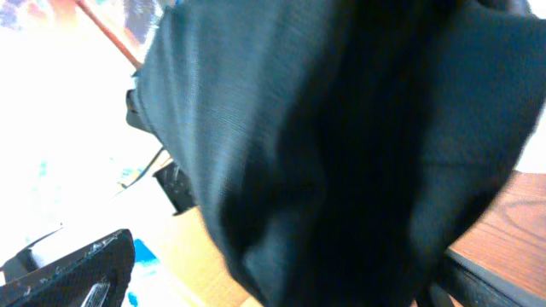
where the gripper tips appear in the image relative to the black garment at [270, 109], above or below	below
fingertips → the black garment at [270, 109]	5.2cm
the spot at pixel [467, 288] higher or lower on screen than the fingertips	lower
